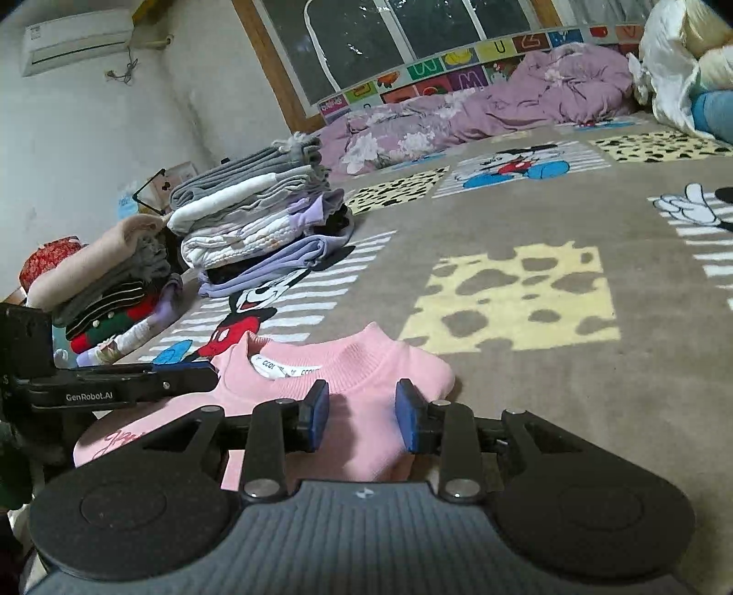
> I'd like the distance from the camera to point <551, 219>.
Approximately 29.2 centimetres.
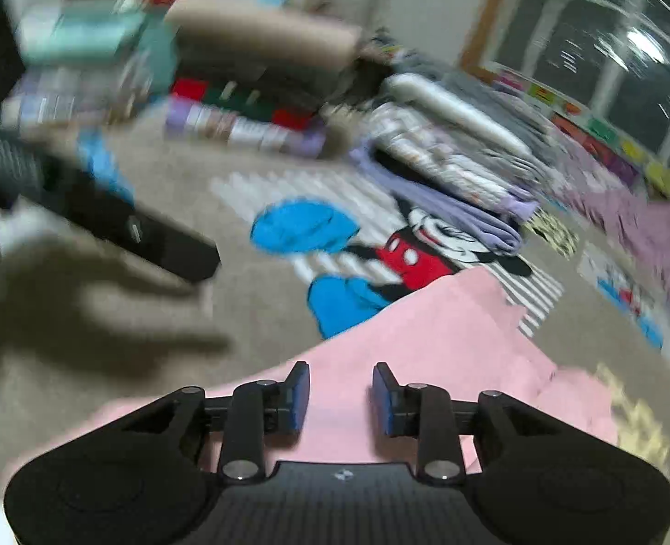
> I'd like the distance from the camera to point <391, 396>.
Approximately 9.5 centimetres.
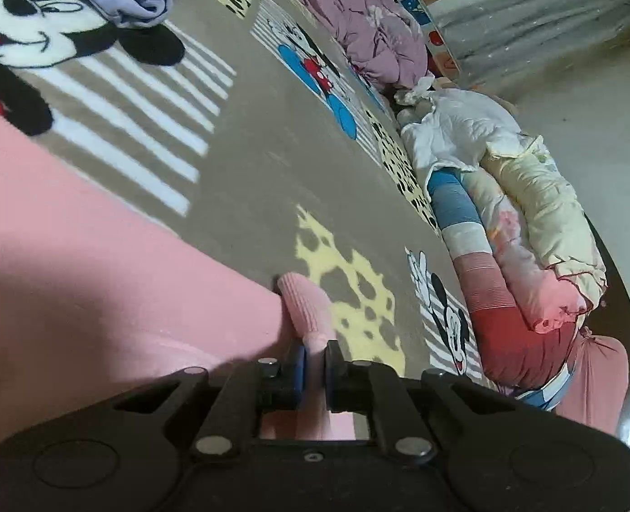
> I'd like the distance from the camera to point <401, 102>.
Approximately 115.6 centimetres.
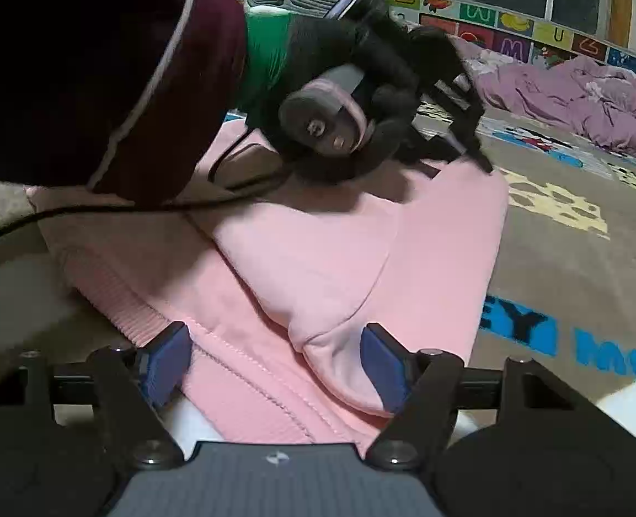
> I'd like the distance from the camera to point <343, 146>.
Approximately 20.3 centimetres.
